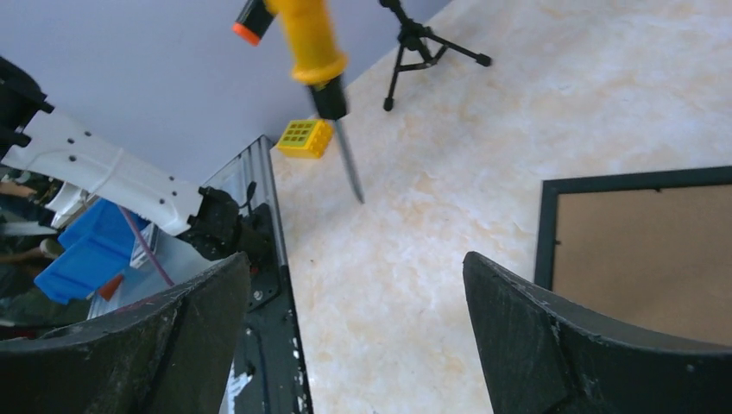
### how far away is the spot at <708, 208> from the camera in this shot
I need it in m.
0.305m

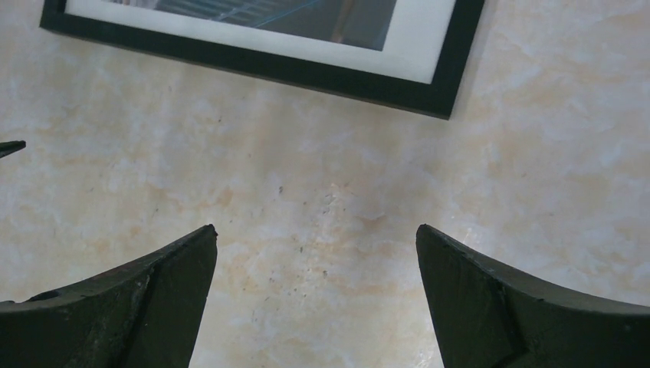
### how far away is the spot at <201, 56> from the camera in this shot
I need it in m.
0.313m

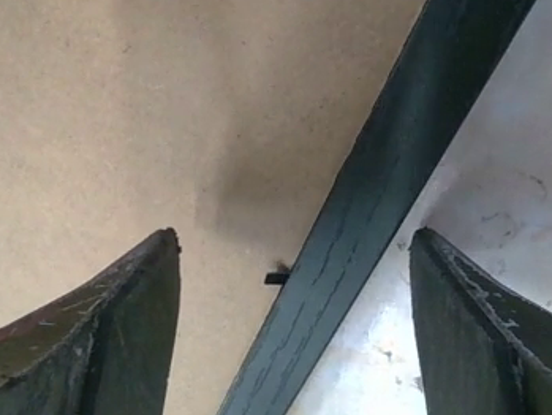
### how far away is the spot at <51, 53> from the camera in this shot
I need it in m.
0.157m

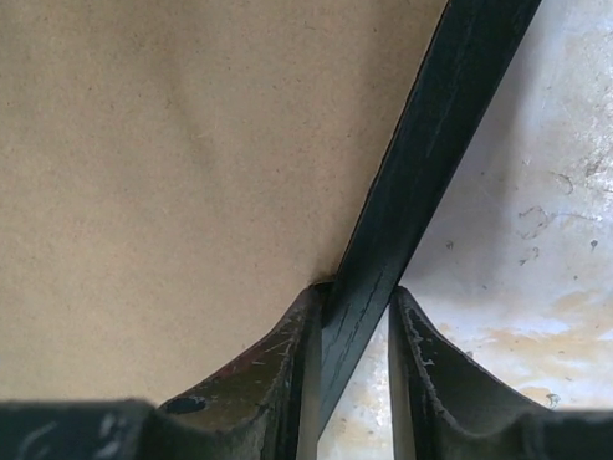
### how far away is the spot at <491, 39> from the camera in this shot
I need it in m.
0.105m

